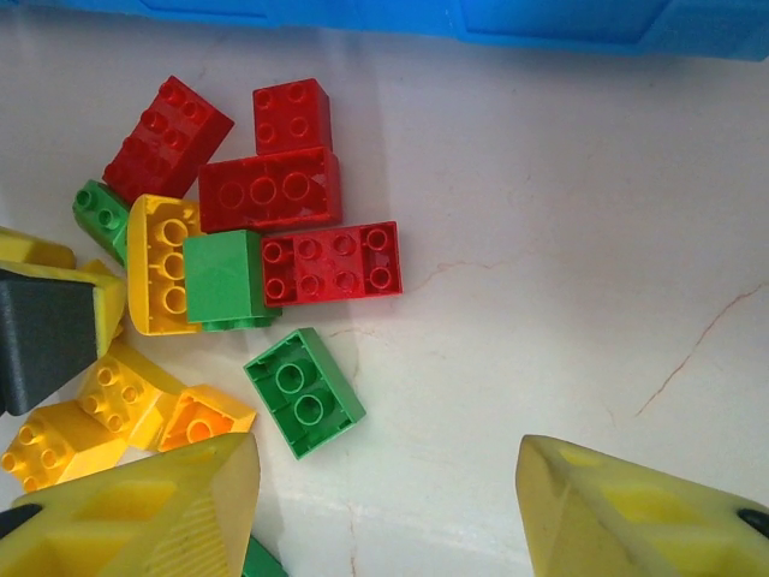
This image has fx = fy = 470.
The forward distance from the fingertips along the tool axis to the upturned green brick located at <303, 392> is 10.1 cm.
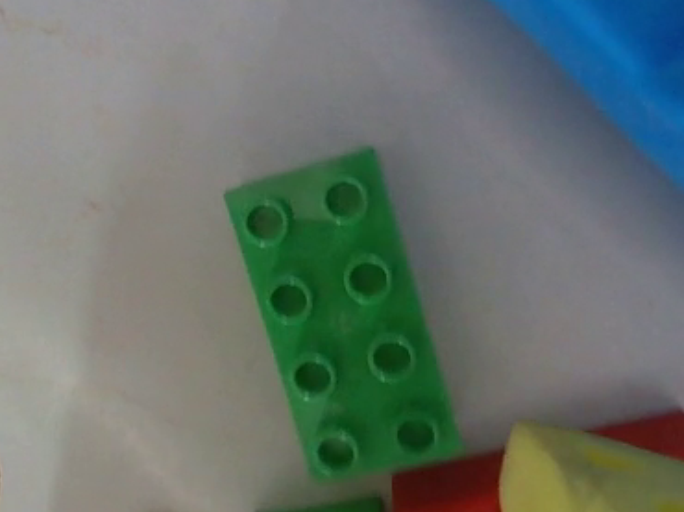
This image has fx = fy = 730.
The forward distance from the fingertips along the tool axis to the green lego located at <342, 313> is 4.9 cm.
